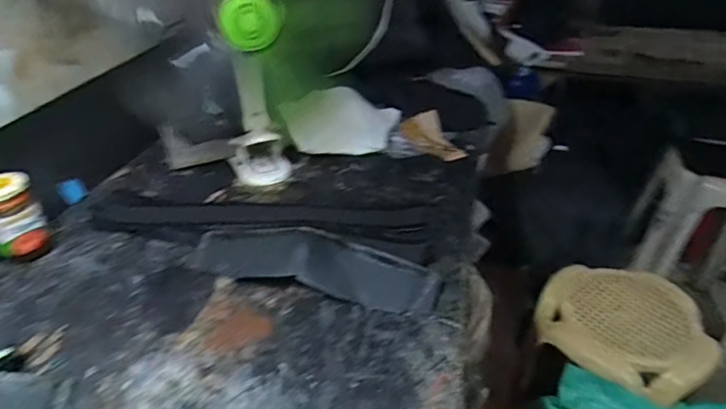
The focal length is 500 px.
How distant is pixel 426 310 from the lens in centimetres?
59.7

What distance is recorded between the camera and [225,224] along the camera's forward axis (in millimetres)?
731

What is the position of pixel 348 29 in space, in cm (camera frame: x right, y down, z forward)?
(-2.5, -31.3, 88.9)

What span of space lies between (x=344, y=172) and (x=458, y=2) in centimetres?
69.7

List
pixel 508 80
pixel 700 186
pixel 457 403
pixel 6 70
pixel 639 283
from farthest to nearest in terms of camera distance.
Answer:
pixel 508 80
pixel 700 186
pixel 639 283
pixel 6 70
pixel 457 403

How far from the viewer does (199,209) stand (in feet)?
2.554

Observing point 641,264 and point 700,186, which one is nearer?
point 700,186

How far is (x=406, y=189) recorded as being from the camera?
2.710ft

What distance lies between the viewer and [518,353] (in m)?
1.262

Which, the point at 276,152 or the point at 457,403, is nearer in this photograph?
the point at 457,403

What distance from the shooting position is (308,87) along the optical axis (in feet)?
3.138

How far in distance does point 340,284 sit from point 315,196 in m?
0.236

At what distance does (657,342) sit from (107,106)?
1.116m

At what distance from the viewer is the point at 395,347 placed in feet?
1.827

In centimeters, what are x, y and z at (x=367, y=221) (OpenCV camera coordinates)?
(0.7, 2.6, 74.4)

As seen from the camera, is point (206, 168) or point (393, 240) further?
point (206, 168)

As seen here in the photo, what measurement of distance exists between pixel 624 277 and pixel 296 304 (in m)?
0.797

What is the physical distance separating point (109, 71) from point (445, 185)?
1.973ft

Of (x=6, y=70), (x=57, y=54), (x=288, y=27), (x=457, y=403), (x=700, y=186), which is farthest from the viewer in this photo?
(x=700, y=186)

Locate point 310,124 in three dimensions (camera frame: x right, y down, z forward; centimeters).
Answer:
(-9.9, -15.0, 93.9)

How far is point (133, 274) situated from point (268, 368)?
0.257 metres

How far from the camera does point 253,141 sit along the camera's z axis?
0.838 metres

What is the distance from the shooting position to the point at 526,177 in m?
1.183
